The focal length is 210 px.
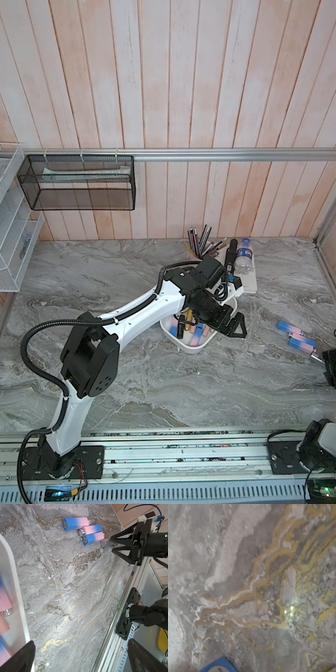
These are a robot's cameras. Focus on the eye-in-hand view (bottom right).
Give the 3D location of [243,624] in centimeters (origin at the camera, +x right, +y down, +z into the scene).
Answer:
(-0.3, 1.9, 12.1)

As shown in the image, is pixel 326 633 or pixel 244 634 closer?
pixel 326 633

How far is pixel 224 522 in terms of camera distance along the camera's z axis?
11.1cm

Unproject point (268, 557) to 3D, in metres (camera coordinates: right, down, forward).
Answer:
(0.008, -0.012, 0.098)

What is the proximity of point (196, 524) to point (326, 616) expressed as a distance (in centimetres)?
8.1

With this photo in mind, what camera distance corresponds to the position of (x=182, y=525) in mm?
135

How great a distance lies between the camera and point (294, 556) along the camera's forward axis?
0.287 ft

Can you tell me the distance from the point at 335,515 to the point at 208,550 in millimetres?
73

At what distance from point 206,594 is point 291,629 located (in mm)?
59

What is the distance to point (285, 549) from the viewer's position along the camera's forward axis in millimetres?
90

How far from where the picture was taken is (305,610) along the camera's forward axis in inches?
3.53

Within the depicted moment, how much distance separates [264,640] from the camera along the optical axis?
0.113 metres

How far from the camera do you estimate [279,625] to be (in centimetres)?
10.2

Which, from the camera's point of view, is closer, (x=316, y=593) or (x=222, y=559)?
(x=316, y=593)

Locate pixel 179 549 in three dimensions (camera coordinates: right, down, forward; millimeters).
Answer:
(-38, -20, 143)

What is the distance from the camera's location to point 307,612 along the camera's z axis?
8.9 centimetres

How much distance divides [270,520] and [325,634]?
0.050 meters

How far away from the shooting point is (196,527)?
0.127 m

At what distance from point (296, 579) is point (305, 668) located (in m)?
0.041

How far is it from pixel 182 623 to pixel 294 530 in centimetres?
11.1

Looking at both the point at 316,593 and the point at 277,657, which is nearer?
the point at 316,593
